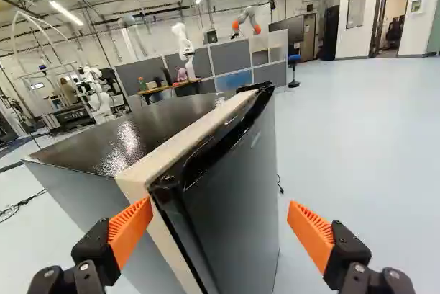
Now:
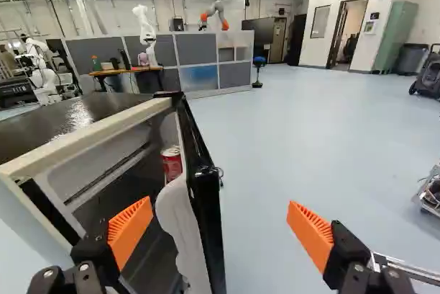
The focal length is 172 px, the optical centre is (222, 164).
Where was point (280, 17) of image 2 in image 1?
[308, 14]
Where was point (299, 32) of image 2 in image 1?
[333, 24]
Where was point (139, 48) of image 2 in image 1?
[178, 64]
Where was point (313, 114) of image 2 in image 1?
[370, 106]
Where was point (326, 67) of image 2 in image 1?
[368, 56]
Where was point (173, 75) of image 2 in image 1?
[210, 85]
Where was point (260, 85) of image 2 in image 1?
[297, 84]
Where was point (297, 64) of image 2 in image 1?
[333, 58]
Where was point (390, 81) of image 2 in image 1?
out of view
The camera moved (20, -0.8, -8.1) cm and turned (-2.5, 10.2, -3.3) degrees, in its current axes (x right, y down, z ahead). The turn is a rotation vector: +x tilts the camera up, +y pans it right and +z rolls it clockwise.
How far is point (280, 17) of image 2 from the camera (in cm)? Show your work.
Match in image 1: (308, 14)
Lens distortion: small
Without the rotation = (308, 14) rotated by (2.5, -10.2, 3.3) degrees = (283, 16)
Shift in x = 283 − 280 = 3 px, too small to triangulate
Depth by eye ≈ 794.3 cm
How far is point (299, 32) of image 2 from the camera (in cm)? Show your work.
Match in image 1: (333, 24)
Lens distortion: small
Without the rotation = (333, 24) rotated by (2.5, -10.2, 3.3) degrees = (304, 31)
Shift in x = 304 − 299 = 5 px, too small to triangulate
Depth by eye ≈ 755.5 cm
